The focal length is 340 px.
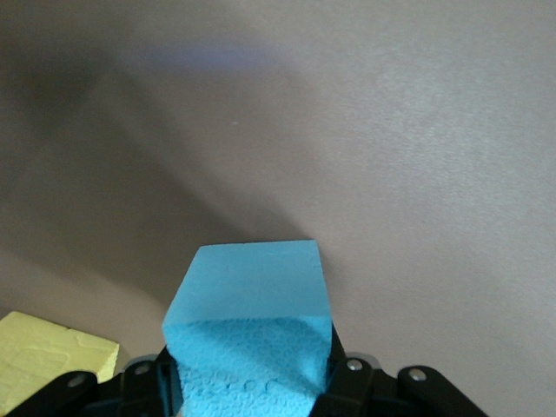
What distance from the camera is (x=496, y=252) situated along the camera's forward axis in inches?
6.61

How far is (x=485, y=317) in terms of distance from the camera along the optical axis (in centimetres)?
18.0

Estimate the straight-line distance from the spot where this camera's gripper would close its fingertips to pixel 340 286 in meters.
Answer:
0.05

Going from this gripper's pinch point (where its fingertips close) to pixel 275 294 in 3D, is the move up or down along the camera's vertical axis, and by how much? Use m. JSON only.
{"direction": "up", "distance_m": 0.029}

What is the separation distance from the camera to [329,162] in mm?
155

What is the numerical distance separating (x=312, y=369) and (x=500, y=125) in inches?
5.17

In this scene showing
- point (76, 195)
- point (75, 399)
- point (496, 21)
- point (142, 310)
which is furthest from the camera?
point (142, 310)

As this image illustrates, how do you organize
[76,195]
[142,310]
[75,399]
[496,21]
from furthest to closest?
[142,310], [76,195], [496,21], [75,399]

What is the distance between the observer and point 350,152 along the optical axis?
0.503 ft

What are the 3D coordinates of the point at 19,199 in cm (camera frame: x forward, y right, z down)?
(16.3, -12.8, -0.5)

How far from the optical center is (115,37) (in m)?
0.14

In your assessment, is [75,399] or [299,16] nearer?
[75,399]

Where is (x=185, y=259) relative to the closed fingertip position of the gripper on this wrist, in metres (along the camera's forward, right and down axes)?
(0.008, -0.038, -0.034)

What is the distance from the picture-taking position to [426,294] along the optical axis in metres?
0.18

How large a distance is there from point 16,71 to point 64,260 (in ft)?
0.30

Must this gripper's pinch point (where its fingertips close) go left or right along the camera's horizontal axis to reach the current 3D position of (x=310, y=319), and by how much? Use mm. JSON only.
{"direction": "right", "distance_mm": 21}

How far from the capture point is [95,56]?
14.2 cm

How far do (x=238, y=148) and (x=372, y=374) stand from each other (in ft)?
0.34

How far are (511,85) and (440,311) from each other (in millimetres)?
115

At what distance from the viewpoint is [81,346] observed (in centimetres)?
18.1

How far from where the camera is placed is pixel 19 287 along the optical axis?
17.9 centimetres

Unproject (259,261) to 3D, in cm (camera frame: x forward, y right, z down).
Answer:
(14.9, -0.9, 2.3)

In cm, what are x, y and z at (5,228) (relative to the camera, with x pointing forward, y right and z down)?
(16.8, -13.9, 0.9)

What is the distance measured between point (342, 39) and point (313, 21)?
1.4 cm

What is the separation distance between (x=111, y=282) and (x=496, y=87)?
0.21 meters

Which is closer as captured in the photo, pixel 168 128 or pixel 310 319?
pixel 310 319
